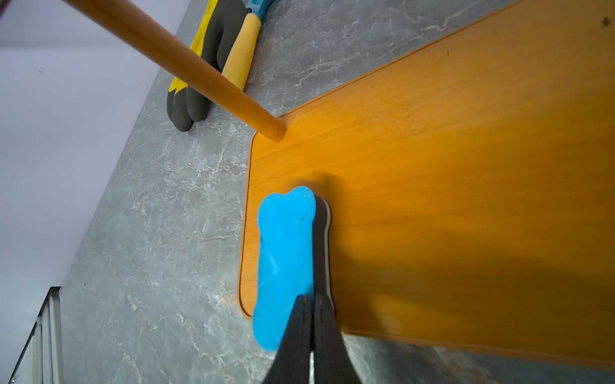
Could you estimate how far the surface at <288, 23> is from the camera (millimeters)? 220 mm
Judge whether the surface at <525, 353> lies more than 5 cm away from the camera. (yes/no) yes
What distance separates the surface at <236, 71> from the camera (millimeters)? 219 mm
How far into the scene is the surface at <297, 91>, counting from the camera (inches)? 7.3 in
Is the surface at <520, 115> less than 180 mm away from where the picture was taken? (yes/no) yes
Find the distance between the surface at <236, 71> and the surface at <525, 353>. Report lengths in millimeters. 263 mm
